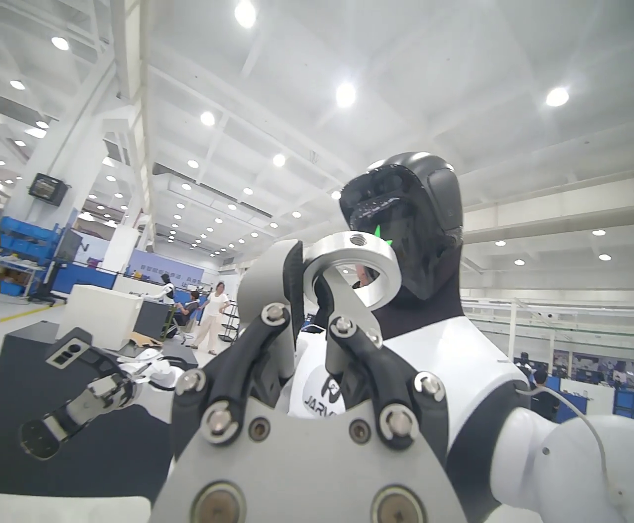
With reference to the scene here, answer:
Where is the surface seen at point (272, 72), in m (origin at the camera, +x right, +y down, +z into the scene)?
(-0.667, -3.478, 4.129)

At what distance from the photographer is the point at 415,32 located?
10.682 feet

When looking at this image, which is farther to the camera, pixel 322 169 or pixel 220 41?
pixel 322 169

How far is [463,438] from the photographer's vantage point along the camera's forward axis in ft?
0.686

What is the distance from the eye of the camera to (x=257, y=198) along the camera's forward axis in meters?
7.446

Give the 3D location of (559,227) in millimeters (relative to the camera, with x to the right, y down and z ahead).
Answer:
(5688, -838, 4968)

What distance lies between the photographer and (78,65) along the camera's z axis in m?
3.868

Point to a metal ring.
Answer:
(375, 252)

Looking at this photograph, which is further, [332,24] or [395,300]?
[332,24]

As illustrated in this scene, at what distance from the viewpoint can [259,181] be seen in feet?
22.309

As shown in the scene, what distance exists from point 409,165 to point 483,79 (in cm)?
512.2

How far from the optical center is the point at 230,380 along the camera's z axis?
67 mm

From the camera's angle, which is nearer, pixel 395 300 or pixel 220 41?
pixel 395 300

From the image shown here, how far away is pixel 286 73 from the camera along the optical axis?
4.104 m

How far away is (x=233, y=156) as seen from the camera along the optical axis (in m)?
6.144

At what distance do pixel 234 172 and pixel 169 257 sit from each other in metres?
3.524

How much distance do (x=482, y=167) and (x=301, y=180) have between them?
4.230 m

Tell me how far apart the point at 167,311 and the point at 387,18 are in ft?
17.828
